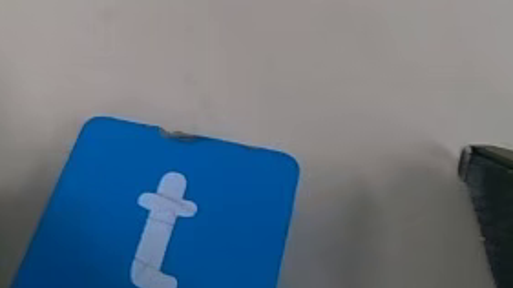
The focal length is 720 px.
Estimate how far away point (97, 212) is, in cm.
9.4
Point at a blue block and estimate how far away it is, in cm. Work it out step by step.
Location: (146, 274)
Endpoints: (39, 225), (276, 276)
Apparent span = √((276 - 39)² + (276 - 225)²) = 242 px
True span ≈ 3.1 cm
Depth = focal length × true span / apparent span = 720 × 3.1 / 242 = 9.2 cm
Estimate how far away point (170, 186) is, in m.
0.096
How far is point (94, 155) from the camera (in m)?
0.099
